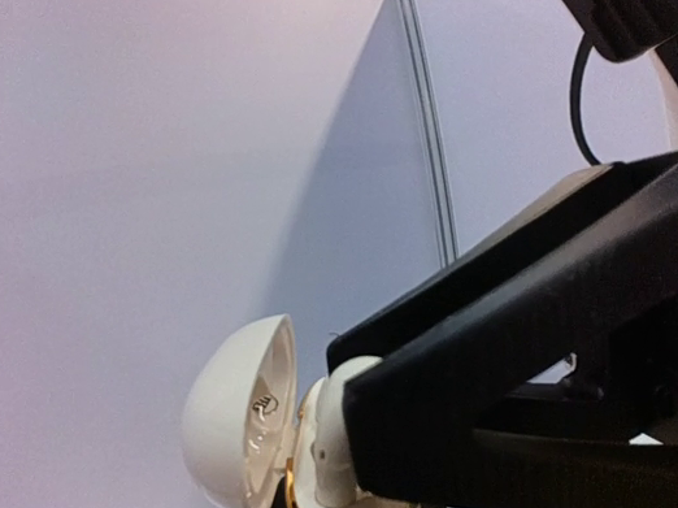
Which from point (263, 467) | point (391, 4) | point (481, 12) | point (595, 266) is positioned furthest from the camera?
point (391, 4)

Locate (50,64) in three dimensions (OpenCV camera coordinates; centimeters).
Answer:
(-34.5, -22.7, 41.7)

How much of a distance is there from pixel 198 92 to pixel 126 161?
0.459ft

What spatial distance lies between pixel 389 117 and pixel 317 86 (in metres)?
0.181

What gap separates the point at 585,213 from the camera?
0.080m

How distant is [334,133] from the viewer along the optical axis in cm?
72.2

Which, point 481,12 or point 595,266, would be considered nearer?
point 595,266

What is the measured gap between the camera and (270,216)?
636 mm

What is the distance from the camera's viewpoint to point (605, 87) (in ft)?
2.042

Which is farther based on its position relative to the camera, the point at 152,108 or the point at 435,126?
the point at 435,126

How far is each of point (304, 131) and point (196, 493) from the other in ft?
1.849

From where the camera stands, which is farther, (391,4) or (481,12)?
(391,4)

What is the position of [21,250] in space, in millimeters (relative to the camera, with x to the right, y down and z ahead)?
(-354, -7, 406)

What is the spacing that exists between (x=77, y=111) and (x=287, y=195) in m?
0.327

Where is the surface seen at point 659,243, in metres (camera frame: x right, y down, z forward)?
(0.037, -0.001, 0.042)

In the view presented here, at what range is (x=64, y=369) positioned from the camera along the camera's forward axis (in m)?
0.432

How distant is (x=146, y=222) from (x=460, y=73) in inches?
25.96

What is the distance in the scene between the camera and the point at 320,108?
70.1 cm

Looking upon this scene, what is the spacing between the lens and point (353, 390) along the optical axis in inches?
2.12

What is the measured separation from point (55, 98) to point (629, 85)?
0.840 metres

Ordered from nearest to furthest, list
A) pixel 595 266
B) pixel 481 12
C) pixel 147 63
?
pixel 595 266
pixel 147 63
pixel 481 12

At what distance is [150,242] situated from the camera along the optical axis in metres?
0.513

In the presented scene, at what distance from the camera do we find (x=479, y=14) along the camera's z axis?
0.754 metres
